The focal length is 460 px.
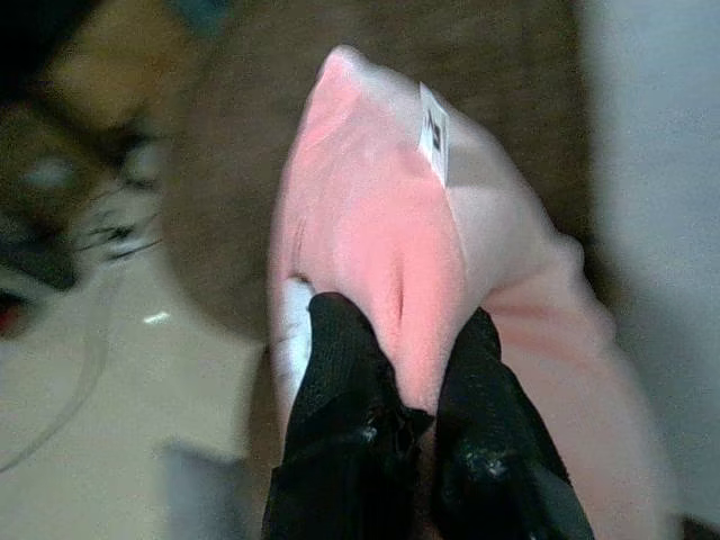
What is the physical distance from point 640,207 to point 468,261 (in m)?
0.258

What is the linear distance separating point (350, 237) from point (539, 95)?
1.209 ft

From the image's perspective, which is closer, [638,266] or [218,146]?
[638,266]

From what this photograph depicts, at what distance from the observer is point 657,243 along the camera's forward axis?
272 mm

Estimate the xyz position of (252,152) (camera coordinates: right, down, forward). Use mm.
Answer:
(-109, -114, 455)

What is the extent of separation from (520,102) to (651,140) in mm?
162

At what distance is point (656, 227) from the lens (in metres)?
0.271

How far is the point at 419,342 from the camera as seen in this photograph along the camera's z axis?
6.6 centimetres

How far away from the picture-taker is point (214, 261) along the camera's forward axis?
1.573 feet

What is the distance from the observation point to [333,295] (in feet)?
0.278

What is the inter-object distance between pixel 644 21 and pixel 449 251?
28.1 cm

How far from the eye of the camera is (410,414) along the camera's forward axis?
2.43 inches

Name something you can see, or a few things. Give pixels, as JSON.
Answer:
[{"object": "small white label", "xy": [434, 136]}]

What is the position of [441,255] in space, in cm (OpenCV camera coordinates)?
(1.3, -0.2, 7.2)

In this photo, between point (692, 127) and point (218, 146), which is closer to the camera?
point (692, 127)

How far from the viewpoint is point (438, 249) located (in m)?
0.072

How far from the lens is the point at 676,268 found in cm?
26.5

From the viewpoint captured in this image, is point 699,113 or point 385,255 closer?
point 385,255
